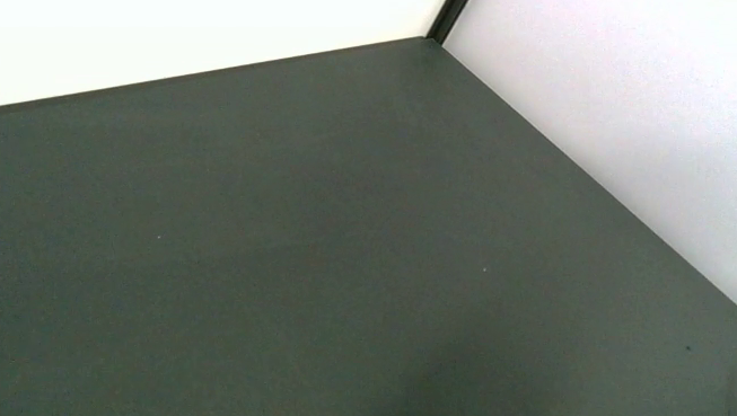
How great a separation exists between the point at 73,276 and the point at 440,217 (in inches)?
14.65

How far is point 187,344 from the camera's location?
365 mm

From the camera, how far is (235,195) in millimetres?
475

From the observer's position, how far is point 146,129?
0.483 metres

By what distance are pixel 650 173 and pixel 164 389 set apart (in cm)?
75.3

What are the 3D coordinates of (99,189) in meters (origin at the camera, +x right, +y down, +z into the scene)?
(-0.229, -0.015, 0.419)

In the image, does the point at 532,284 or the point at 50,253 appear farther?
the point at 532,284

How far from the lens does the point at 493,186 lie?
2.176ft

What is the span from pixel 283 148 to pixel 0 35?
0.263 metres

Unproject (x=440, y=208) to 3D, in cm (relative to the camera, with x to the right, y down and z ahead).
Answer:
(8.7, 0.0, 58.9)

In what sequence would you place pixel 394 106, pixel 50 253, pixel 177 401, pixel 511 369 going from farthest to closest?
pixel 394 106 → pixel 511 369 → pixel 50 253 → pixel 177 401

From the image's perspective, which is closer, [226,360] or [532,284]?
[226,360]

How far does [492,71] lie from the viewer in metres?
0.895

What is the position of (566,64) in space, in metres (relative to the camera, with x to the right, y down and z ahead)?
(0.328, -0.238, 0.806)

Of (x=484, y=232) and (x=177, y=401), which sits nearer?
(x=177, y=401)

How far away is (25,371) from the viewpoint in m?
0.314

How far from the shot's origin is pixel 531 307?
1.768 feet

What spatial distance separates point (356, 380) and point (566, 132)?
62.3 centimetres

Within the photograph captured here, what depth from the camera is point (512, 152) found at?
74.2 centimetres

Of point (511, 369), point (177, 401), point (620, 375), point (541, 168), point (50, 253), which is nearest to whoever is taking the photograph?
point (177, 401)

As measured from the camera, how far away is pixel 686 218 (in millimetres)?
759

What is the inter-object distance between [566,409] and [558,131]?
1.703ft

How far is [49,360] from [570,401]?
1.453ft
